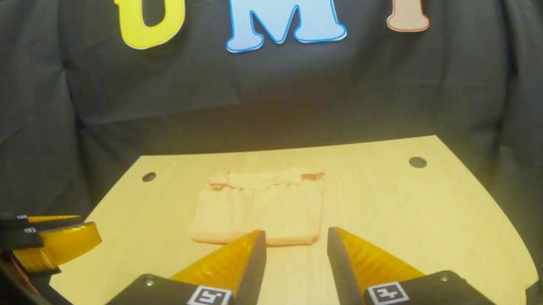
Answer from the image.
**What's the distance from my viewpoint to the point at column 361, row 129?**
Approximately 68.5 cm.

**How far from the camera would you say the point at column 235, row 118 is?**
Approximately 71.9 cm.

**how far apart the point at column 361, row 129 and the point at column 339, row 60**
Approximately 26.0 cm.

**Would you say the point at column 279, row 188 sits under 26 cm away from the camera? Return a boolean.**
False

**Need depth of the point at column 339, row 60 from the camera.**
Approximately 57.3 cm.

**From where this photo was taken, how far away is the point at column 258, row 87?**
Approximately 65.2 cm.

